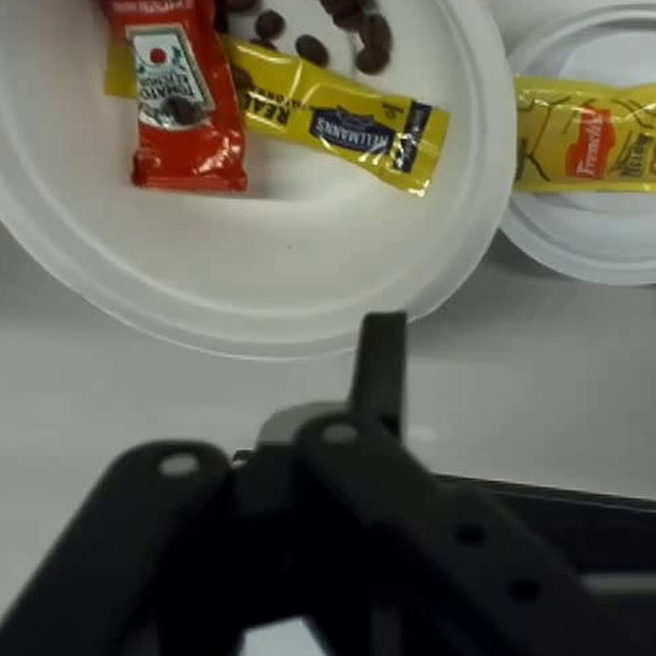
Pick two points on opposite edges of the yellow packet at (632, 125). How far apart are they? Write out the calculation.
Real size: about 3.2 cm
Edges: (631, 192), (633, 86)
Size in the image = sqrt((633 - 631)^2 + (192 - 86)^2) = 106 px
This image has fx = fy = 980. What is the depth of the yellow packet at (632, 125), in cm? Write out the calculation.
Depth = focal length * real size / size in the image = 980 * 3.2 / 106 = 29.6 cm
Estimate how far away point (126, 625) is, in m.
0.089
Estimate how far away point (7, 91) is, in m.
0.259
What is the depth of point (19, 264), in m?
0.354
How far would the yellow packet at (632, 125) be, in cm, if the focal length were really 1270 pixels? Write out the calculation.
Depth = focal length * real size / size in the image = 1270 * 3.2 / 106 = 38.3 cm
